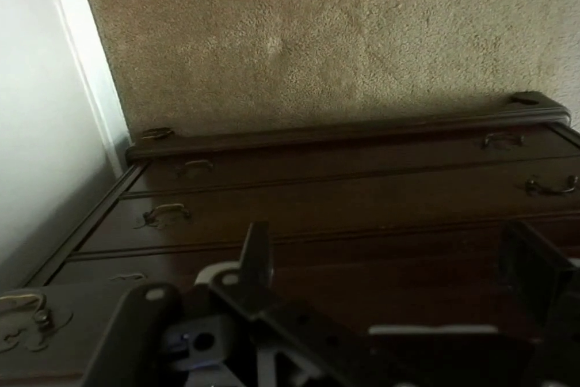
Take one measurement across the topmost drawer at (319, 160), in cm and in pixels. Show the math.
True size ≈ 77.5 cm
Endpoints: (139, 177), (564, 139)
Size in the image = √((564 − 139)² + (177 − 139)²) = 427 px
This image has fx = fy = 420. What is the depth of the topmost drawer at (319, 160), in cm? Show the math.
Distance = focal length × true size ÷ size in the image = 420 × 77.5 ÷ 427 = 76.2 cm
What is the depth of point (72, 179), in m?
0.777
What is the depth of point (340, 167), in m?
0.742
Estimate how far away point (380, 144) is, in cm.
81.7
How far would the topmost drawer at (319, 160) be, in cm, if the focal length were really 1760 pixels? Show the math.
Distance = focal length × true size ÷ size in the image = 1760 × 77.5 ÷ 427 = 319.4 cm
